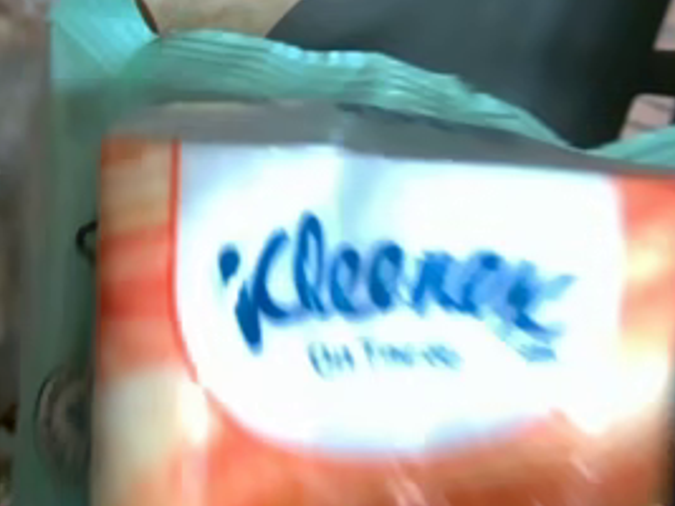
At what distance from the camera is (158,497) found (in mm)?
66

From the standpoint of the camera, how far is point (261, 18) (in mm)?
175

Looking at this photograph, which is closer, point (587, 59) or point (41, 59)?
point (41, 59)

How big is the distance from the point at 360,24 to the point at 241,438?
5.43 inches

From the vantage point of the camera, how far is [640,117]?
0.184 metres

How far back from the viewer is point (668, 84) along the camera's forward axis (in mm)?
179

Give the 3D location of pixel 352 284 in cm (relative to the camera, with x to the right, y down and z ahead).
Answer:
(0.1, 0.2, 6.5)

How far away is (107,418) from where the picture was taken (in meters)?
0.067

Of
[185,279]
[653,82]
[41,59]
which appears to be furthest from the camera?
[653,82]

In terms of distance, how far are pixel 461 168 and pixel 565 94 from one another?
0.464ft

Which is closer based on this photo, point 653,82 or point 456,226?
point 456,226

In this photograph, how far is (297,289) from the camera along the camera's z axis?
0.064 m

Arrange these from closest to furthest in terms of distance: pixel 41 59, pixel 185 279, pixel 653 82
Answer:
pixel 185 279 < pixel 41 59 < pixel 653 82

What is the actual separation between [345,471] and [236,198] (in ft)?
0.079

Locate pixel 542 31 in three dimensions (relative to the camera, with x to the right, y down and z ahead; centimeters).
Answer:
(4.8, -5.2, 19.5)

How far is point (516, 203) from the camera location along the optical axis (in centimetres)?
6.8

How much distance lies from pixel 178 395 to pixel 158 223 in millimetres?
14

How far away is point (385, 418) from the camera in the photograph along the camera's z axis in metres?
0.068

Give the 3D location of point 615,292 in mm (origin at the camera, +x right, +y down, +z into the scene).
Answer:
(23, 3, 71)

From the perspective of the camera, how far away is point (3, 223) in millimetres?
158

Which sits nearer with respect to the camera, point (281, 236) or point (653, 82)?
point (281, 236)
